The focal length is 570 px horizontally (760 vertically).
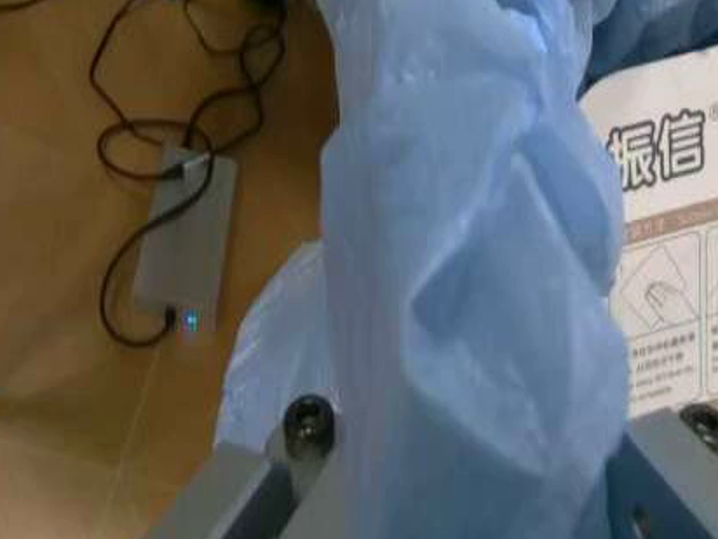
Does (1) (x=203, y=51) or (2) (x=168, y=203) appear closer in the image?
(2) (x=168, y=203)

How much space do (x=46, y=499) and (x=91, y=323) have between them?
21.3 cm

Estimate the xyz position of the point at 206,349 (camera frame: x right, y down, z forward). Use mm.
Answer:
(-254, 101, 1007)

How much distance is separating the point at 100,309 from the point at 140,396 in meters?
0.14

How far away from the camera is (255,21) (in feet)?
4.43

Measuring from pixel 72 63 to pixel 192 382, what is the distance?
1.841 ft

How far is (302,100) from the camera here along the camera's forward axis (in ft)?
4.23

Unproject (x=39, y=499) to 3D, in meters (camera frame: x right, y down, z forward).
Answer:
(-0.446, 0.242, 0.860)

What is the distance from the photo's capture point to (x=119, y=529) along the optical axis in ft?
2.85

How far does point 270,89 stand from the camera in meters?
1.28

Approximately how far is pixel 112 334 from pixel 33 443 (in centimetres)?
16.1

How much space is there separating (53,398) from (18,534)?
0.492ft

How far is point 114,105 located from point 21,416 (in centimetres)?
47.8

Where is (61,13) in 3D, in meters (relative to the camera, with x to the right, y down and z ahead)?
(-0.598, -0.392, 1.218)

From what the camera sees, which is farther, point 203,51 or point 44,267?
point 203,51

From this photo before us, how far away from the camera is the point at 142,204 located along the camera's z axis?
1.09m

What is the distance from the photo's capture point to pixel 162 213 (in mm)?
1060

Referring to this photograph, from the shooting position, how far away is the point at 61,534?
0.85 m

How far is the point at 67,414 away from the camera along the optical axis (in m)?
0.92

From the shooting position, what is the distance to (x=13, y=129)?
3.561 feet
